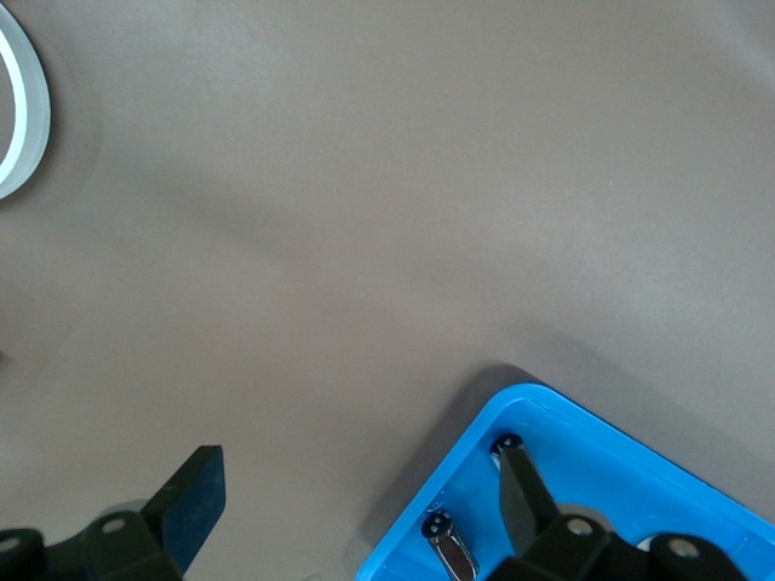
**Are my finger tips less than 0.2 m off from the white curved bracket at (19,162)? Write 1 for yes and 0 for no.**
0

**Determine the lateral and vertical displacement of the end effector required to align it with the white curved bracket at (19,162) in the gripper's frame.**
0.250 m to the left and 0.141 m up

